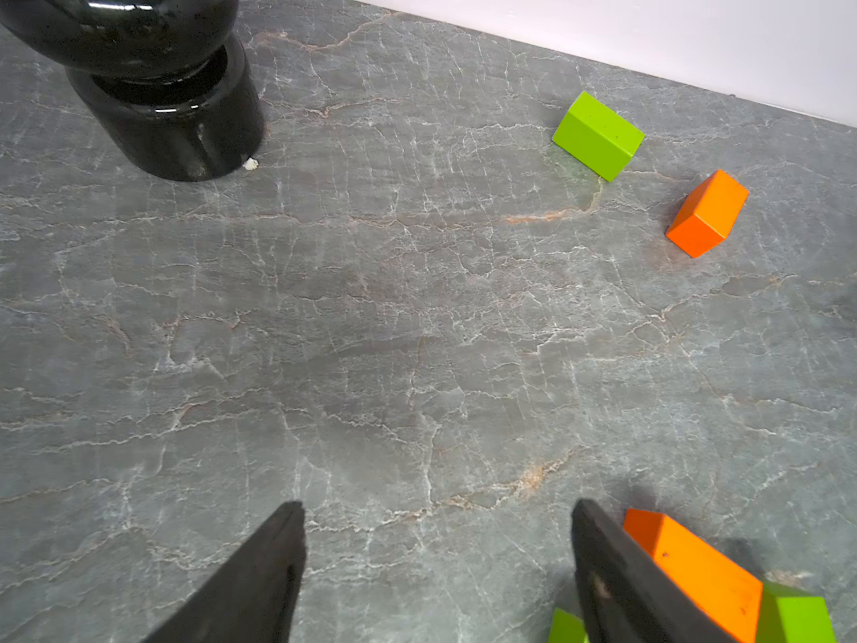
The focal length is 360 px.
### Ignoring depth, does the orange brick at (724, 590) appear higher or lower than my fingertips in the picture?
Lower

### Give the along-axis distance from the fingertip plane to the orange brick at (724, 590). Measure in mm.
40 millimeters

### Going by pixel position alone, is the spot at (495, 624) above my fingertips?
No

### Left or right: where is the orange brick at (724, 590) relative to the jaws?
Right

